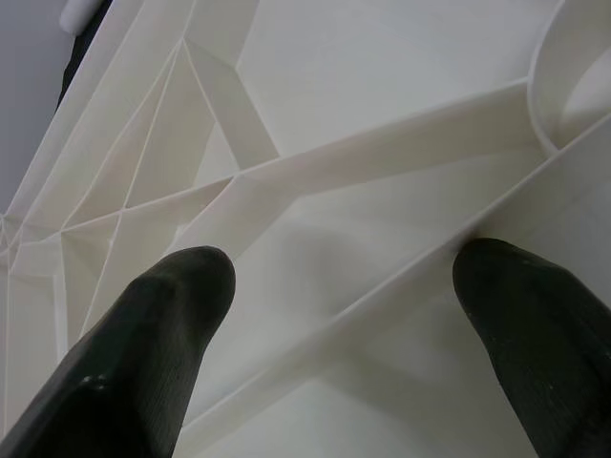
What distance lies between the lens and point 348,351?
0.363ft

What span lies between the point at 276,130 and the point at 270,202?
0.113 ft

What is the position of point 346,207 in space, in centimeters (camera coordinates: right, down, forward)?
(1.1, -0.8, 12.9)

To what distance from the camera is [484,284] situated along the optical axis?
0.084 m

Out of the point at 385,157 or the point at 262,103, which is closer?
the point at 385,157

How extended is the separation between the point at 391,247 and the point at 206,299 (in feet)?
0.168

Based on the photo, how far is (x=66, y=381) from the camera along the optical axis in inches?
2.22

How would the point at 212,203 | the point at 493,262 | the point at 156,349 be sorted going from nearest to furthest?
the point at 156,349, the point at 493,262, the point at 212,203

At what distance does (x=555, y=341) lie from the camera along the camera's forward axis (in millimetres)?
64

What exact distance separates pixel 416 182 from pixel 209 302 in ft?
0.206

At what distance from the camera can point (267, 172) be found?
13.5 centimetres

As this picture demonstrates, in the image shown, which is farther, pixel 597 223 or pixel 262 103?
pixel 262 103

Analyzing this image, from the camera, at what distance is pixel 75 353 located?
5.9 cm

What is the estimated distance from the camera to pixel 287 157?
0.421ft

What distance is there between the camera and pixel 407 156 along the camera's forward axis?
0.109 meters

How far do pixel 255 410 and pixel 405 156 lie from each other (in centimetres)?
9.4

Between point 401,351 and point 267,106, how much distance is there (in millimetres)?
114

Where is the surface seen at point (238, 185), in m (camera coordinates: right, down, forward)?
(-0.026, -0.016, 0.138)

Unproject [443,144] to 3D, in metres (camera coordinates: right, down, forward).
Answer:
(0.034, -0.022, 0.100)

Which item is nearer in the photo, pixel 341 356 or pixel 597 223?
pixel 597 223

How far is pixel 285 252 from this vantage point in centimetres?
14.0

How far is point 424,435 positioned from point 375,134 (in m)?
0.083

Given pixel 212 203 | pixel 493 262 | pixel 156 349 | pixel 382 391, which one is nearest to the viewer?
pixel 156 349
